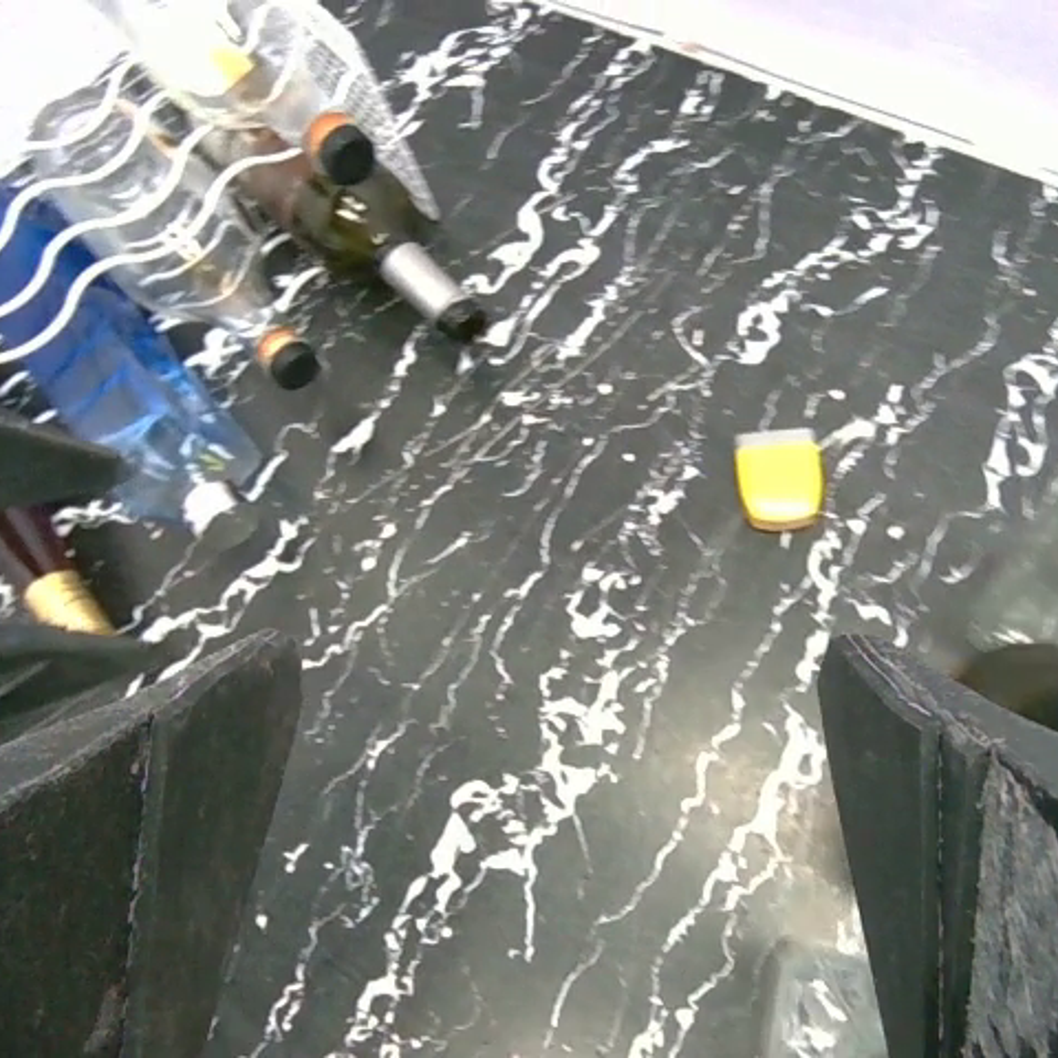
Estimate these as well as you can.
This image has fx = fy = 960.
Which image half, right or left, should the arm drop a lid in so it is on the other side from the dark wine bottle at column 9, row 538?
right

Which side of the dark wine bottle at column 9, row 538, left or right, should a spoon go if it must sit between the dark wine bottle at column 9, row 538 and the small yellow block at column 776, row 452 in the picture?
right

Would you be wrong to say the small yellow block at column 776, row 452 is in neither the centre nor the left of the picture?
no

